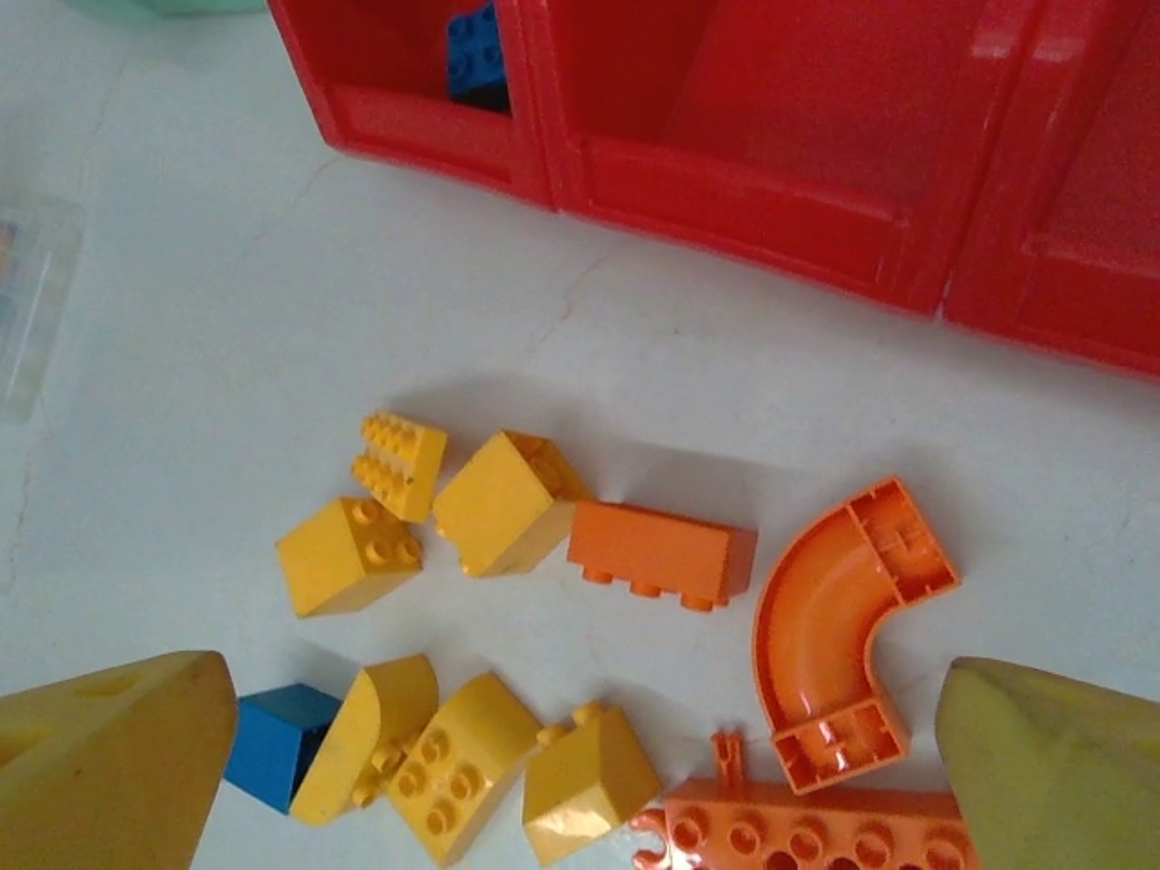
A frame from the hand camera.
<question>Should the operator aim the camera further left or right to push the orange arch seen at 867,562 out of the frame sooner?</question>
<answer>left</answer>
<question>Measuring sideways from the orange arch seen at 867,562, which edge of the frame, left or right, could a ruler reach only in the longest distance?</question>
<answer>left</answer>
